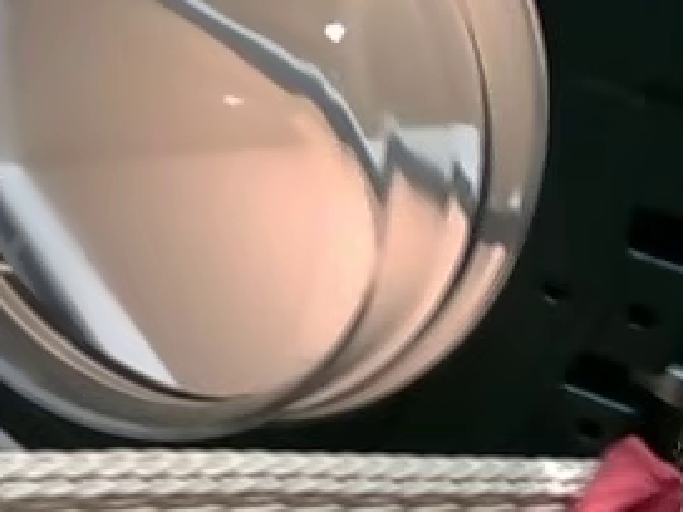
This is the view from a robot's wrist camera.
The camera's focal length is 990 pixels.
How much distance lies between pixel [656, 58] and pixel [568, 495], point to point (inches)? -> 6.5
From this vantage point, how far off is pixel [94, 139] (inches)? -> 15.9
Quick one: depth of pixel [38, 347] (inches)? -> 17.4
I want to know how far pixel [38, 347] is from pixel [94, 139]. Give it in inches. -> 4.1
